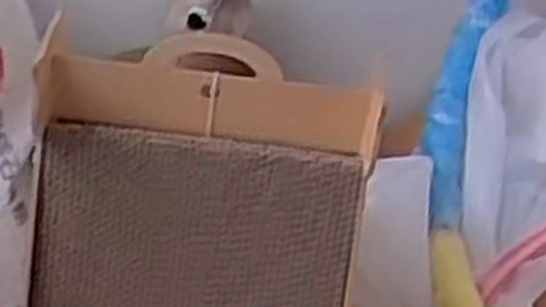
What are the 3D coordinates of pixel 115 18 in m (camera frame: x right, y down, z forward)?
(-0.211, -0.181, 1.436)

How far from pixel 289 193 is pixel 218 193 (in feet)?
0.196

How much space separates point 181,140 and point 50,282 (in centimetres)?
16.6

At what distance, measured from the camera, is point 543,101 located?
1180 mm

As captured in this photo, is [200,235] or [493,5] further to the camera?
[493,5]

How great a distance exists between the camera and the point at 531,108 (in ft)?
3.862

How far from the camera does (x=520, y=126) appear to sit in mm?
1172

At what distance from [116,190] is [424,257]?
443 millimetres

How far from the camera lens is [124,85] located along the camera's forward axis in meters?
0.875

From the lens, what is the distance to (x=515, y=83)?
1193 millimetres

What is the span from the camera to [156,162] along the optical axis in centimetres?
88.4

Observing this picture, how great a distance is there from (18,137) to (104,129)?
1.252 ft

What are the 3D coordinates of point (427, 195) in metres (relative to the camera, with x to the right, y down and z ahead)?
(0.170, 0.046, 1.199)

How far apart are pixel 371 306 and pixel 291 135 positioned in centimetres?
32.4

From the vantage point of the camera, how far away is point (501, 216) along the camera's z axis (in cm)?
114.1

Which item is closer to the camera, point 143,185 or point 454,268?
point 143,185

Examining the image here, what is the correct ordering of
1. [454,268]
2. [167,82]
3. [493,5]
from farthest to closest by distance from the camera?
[493,5], [454,268], [167,82]

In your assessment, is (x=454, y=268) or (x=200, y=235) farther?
(x=454, y=268)

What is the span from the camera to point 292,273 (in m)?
0.930

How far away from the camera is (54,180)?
0.878 m

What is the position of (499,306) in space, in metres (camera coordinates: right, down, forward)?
(0.227, 0.153, 1.091)

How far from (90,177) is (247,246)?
0.483 ft

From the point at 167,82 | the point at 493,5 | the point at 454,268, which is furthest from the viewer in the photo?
the point at 493,5
